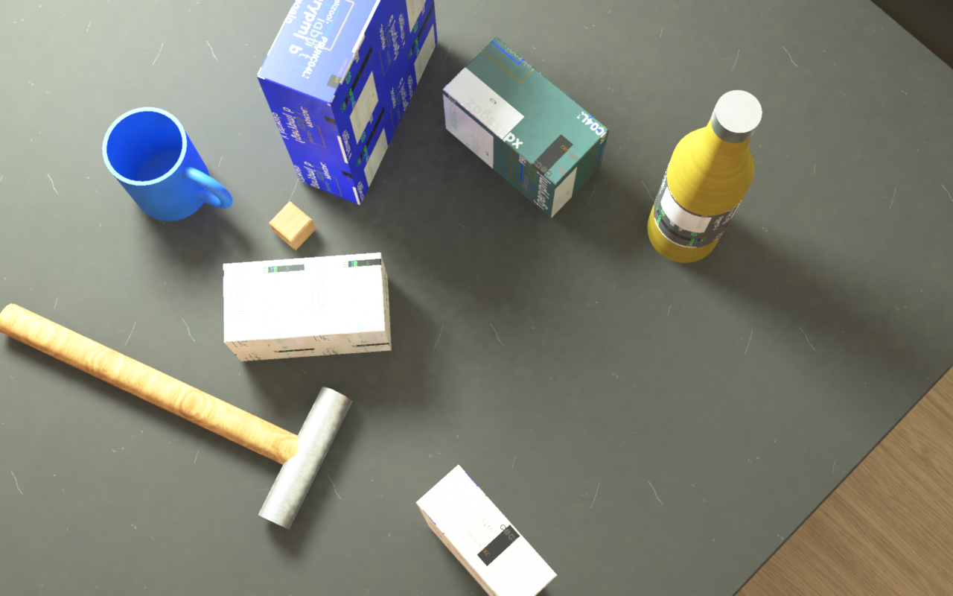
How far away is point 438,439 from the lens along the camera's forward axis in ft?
3.13

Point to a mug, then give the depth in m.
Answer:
(153,155), 1.018 m

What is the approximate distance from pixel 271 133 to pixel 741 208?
40.4 cm

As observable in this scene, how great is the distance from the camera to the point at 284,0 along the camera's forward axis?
1.06 meters

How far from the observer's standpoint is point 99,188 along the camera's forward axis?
1.01m

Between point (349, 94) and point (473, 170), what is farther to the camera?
point (473, 170)

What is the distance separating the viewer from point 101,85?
104.1 centimetres

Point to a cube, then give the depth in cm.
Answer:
(292, 226), 97.7 cm

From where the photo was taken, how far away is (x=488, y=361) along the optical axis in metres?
0.97

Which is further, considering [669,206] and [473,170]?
[473,170]

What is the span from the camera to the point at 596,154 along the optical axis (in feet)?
3.18

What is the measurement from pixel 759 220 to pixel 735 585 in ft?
0.98

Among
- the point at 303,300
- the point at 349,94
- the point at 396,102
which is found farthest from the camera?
the point at 396,102

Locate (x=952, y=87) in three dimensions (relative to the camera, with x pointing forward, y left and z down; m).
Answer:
(1.031, -0.410, -0.181)

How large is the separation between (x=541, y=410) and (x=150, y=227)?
0.36 meters

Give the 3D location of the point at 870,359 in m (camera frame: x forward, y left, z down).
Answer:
(0.967, -0.318, 0.050)

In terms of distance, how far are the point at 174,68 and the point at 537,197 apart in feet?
1.12

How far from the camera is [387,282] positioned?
985 millimetres

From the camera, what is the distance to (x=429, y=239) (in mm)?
999
